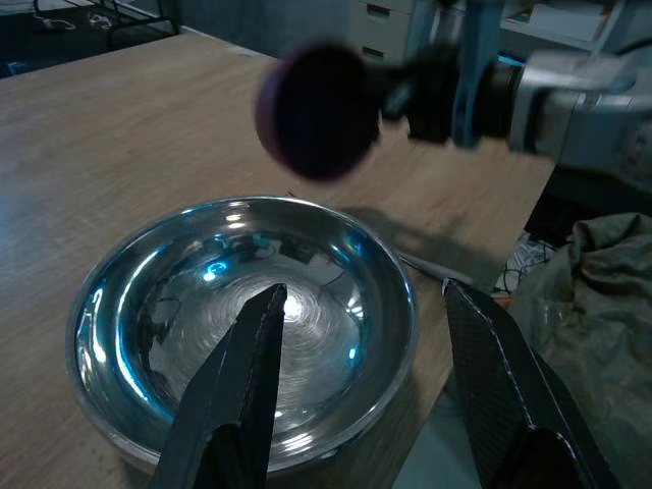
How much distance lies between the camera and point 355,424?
0.566ft

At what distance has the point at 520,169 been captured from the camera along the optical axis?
1.577ft

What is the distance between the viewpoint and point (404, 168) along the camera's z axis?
0.46 m

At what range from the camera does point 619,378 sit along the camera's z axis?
2.199 feet

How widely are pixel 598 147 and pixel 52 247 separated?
39.4 cm

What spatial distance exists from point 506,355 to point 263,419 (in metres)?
0.05

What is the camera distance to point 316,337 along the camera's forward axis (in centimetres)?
25.0

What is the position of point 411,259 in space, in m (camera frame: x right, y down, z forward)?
(0.065, 0.015, 0.340)

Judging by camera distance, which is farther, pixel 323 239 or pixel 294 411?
pixel 323 239

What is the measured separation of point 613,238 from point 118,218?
841mm

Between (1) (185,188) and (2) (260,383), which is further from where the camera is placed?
(1) (185,188)

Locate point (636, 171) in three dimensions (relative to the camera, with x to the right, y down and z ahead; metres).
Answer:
(0.178, -0.040, 0.241)

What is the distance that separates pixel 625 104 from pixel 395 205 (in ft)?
0.68

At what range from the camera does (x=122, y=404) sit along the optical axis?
18.5 cm

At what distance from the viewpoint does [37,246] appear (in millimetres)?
322

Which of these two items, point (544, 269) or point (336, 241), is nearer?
point (336, 241)

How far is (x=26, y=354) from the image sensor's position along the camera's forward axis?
0.819 ft

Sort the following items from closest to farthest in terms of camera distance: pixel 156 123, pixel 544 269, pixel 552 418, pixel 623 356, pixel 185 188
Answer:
pixel 552 418 → pixel 185 188 → pixel 156 123 → pixel 623 356 → pixel 544 269

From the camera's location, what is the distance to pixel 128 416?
18.2 cm

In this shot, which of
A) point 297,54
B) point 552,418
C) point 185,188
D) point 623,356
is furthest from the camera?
point 623,356

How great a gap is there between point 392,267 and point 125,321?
152 mm

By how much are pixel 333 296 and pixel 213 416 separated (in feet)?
0.67

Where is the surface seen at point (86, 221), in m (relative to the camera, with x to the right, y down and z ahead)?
(-0.210, -0.016, 0.351)
